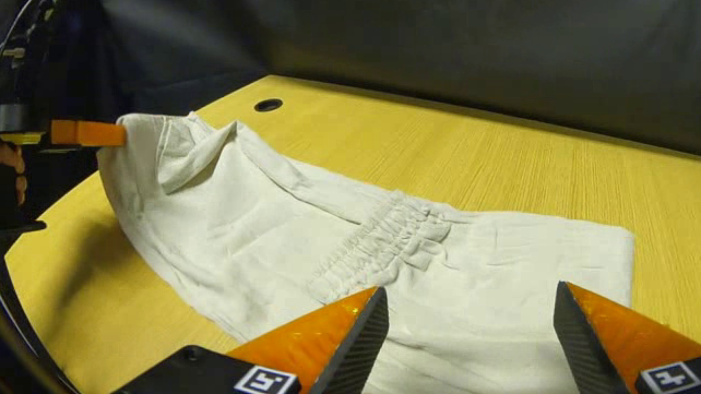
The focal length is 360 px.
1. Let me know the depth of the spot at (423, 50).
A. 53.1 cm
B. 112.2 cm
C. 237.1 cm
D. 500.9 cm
A. 53.1 cm
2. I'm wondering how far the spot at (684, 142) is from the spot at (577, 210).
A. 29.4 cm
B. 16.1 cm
A. 29.4 cm
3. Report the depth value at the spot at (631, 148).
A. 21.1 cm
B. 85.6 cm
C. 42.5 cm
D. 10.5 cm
C. 42.5 cm
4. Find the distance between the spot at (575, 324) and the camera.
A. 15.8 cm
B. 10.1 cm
B. 10.1 cm
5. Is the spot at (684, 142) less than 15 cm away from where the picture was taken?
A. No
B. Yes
A. No
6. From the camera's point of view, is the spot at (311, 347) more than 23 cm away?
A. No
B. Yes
A. No
